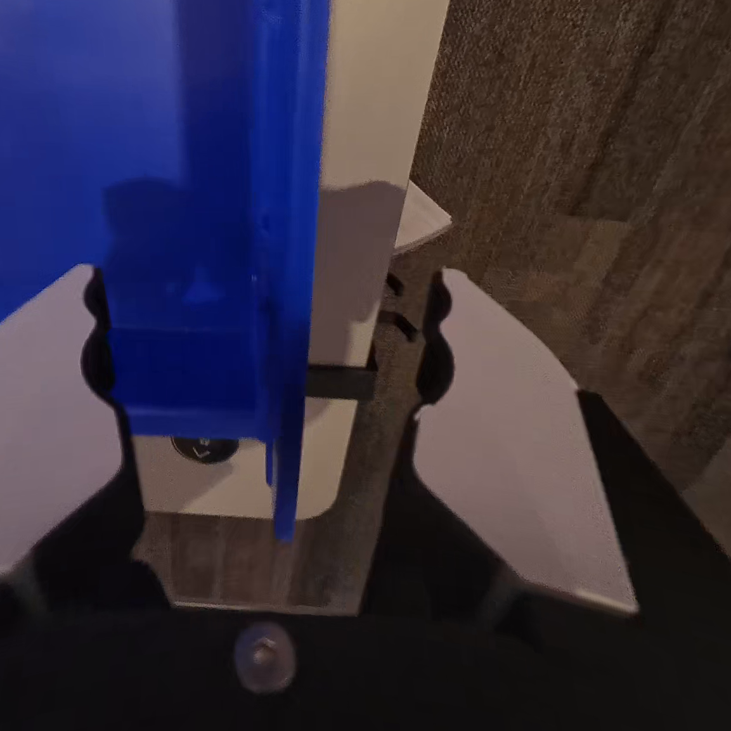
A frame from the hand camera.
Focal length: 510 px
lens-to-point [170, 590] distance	175.8 cm.
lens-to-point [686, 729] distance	5.9 cm.
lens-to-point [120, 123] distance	15.9 cm.
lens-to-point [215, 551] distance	164.0 cm.
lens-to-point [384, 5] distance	15.3 cm.
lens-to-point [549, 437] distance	8.7 cm.
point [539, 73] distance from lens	85.8 cm.
